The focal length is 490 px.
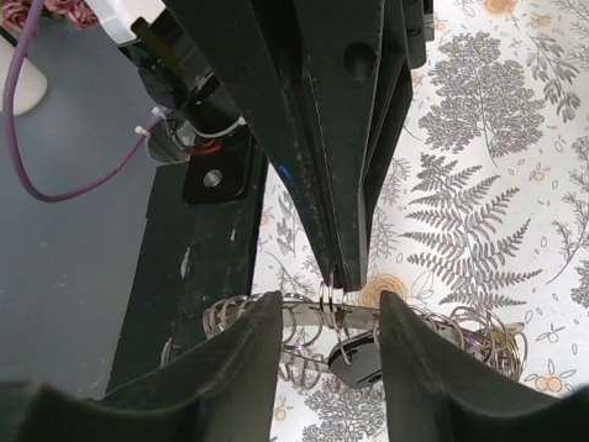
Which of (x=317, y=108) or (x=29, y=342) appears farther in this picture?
(x=29, y=342)

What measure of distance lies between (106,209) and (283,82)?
0.455 metres

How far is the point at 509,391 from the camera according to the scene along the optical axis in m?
0.071

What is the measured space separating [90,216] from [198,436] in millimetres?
526

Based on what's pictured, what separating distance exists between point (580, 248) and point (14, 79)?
43.6cm

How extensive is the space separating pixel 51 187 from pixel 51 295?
0.149 m

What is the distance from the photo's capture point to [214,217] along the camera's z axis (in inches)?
18.76

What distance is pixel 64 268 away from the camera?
51.6 cm

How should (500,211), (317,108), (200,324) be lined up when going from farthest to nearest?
(200,324) > (500,211) > (317,108)

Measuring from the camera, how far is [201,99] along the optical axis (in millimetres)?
473

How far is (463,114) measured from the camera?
1.406 feet

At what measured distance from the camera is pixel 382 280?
1.248 feet

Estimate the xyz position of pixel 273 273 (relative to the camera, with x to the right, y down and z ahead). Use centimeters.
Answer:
(-1.7, 4.5, 42.0)

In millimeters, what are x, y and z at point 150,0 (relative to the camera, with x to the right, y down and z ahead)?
(-112, -172, 393)

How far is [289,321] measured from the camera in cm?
18.3

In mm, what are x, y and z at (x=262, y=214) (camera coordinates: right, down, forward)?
(-29, -6, 455)

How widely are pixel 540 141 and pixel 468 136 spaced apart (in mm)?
59

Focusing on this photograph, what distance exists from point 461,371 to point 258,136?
0.277 ft

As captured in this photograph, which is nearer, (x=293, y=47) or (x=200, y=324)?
(x=293, y=47)

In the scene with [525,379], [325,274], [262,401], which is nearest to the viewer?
[262,401]

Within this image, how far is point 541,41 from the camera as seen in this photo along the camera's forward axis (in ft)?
1.433

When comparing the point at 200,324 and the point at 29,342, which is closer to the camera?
the point at 200,324

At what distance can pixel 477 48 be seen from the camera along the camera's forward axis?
46.0 centimetres
